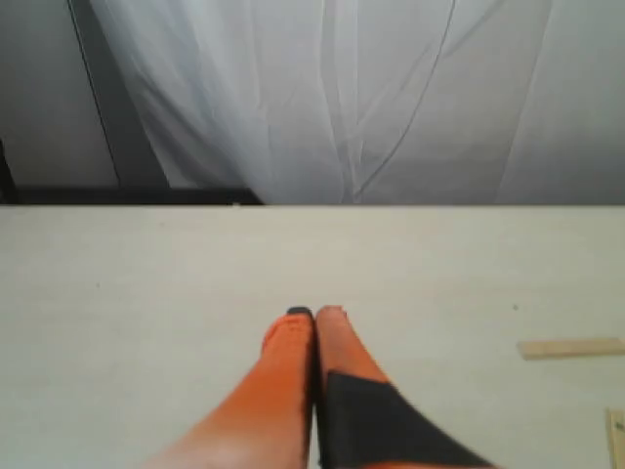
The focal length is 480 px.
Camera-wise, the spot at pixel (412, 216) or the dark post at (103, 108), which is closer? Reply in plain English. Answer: The spot at pixel (412, 216) sits closer.
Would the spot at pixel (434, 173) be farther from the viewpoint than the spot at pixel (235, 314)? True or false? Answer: true
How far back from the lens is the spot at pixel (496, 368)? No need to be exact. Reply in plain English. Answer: Its depth is about 499 mm.
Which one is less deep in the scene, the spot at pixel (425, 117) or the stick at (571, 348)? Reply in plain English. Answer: Going with the stick at (571, 348).
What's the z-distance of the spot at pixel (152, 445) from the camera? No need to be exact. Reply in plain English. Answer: About 431 mm.
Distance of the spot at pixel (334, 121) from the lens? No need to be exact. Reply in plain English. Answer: It's about 795 mm away.
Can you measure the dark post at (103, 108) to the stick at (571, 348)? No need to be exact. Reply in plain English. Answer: Close to 932 mm.
